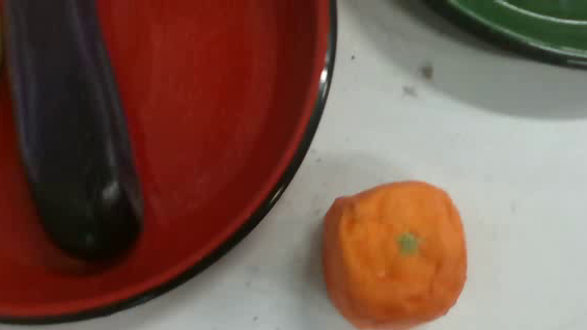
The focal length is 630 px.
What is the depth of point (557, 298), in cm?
27.1
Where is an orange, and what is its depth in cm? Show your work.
Location: (393, 236)
Edge pixels: (384, 185), (404, 328)
Size in the image = √((404 − 384)² + (328 − 185)²) = 144 px
True size ≈ 5.4 cm
Distance = focal length × true size ÷ size in the image = 630 × 5.4 ÷ 144 = 23.6 cm
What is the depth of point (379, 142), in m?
0.282
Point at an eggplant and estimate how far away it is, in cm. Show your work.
Location: (76, 147)
Edge pixels: (18, 136), (124, 115)
Size in the image = √((124 − 18)² + (136 − 115)²) = 108 px
True size ≈ 4.3 cm
Distance = focal length × true size ÷ size in the image = 630 × 4.3 ÷ 108 = 25.1 cm
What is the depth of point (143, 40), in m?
0.292
